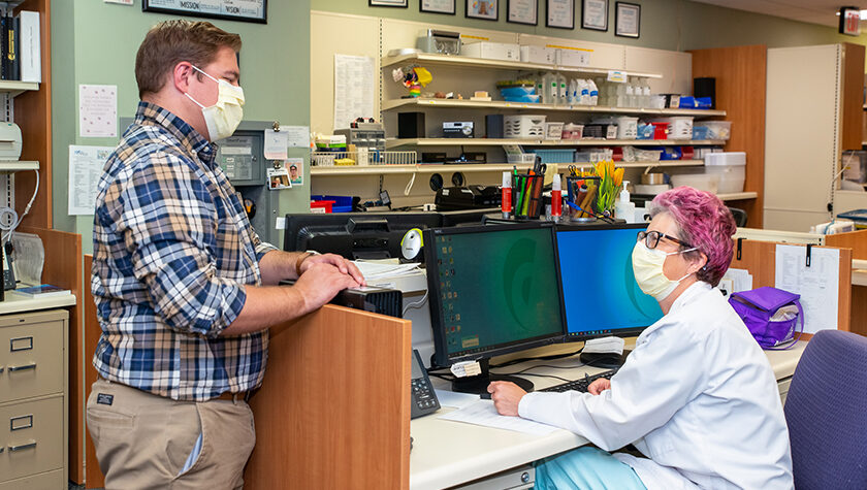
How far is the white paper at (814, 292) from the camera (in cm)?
281.4
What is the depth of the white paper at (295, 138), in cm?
393.4
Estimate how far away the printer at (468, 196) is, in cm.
453.9
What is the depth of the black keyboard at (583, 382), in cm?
220.1
